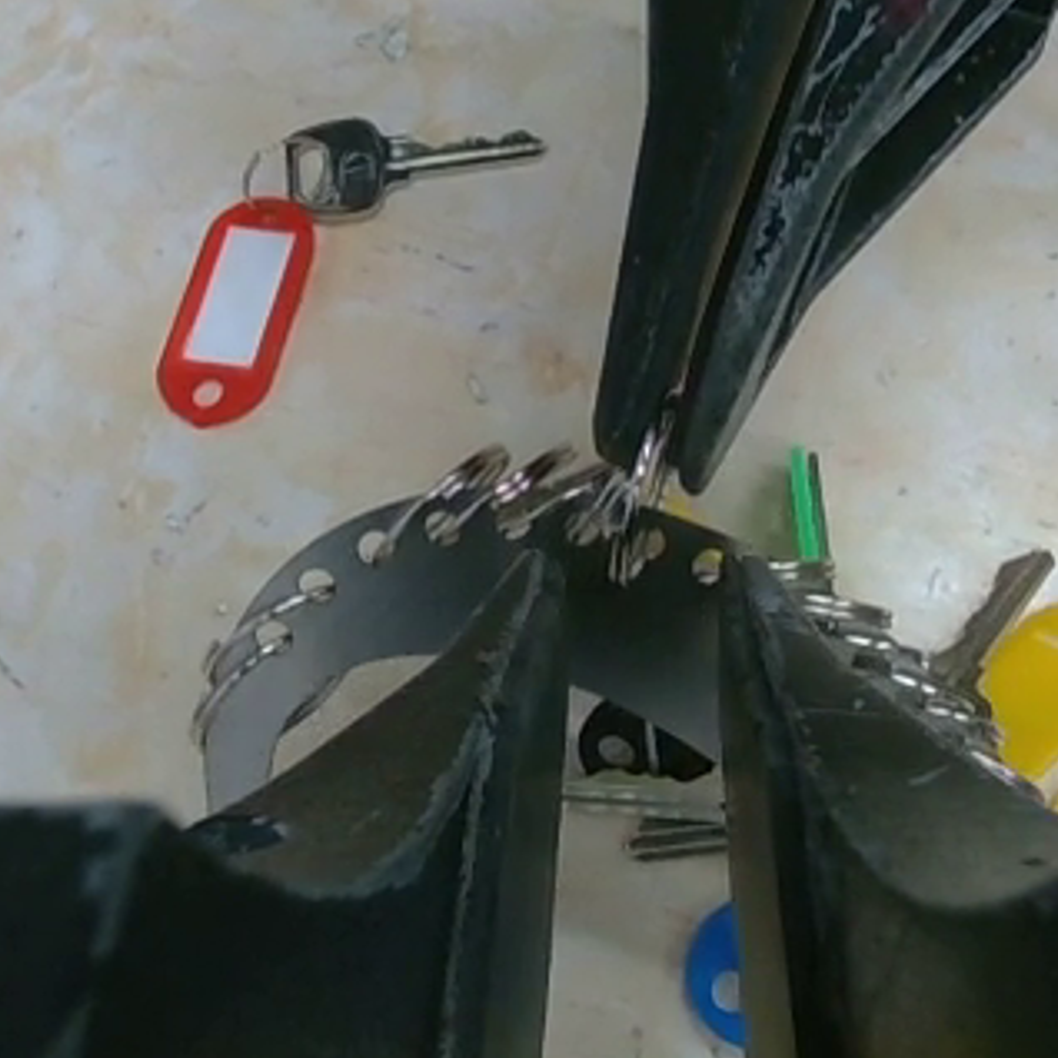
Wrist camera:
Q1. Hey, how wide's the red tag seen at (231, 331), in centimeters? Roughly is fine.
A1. 2 cm.

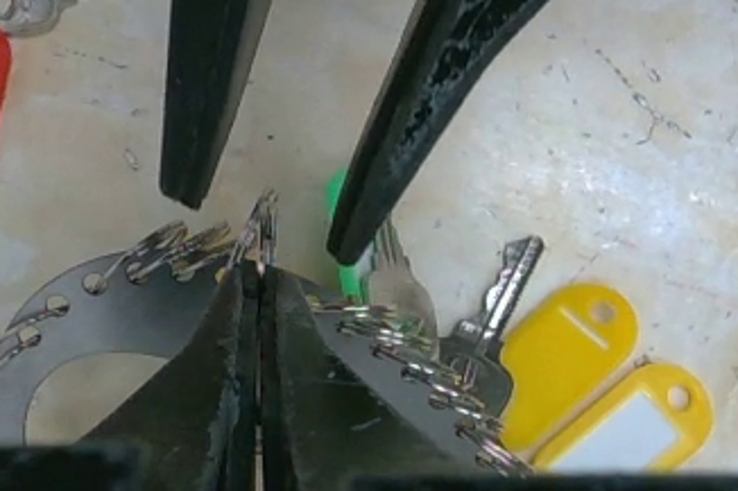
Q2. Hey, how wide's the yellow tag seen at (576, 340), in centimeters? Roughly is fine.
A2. 2 cm.

